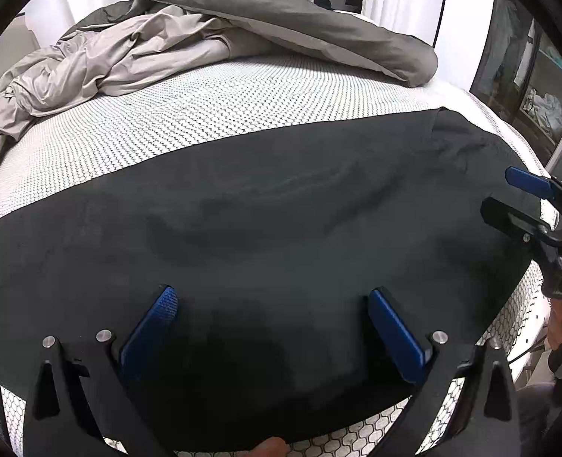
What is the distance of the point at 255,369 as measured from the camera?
0.14 m

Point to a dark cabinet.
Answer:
[532,79]

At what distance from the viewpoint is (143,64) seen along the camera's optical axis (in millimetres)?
387

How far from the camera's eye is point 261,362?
144mm

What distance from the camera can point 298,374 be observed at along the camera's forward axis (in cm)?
14.0

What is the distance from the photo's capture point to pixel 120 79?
385mm

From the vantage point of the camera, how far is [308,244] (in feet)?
0.66

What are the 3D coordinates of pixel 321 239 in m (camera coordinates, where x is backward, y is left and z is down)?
(-0.203, -0.036, 0.010)

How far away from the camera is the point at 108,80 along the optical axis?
0.38 metres

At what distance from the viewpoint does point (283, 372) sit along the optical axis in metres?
0.14

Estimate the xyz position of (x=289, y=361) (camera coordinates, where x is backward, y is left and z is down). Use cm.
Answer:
(-14.5, -0.6, 9.4)
